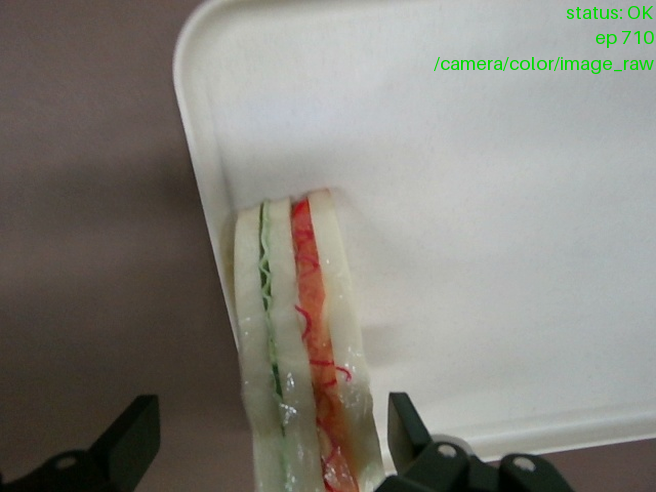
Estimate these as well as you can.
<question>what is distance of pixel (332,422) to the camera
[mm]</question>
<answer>About 146 millimetres</answer>
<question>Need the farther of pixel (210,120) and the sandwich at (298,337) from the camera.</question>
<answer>Pixel (210,120)</answer>
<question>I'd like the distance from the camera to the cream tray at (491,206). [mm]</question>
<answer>About 207 millimetres</answer>
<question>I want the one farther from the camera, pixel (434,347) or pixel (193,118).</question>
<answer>Pixel (434,347)</answer>
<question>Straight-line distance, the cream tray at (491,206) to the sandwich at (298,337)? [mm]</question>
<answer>About 123 millimetres</answer>
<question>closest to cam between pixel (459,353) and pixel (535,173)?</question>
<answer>Pixel (535,173)</answer>
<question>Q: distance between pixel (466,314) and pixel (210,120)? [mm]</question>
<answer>About 171 millimetres</answer>
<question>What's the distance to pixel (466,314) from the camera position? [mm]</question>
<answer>About 227 millimetres</answer>
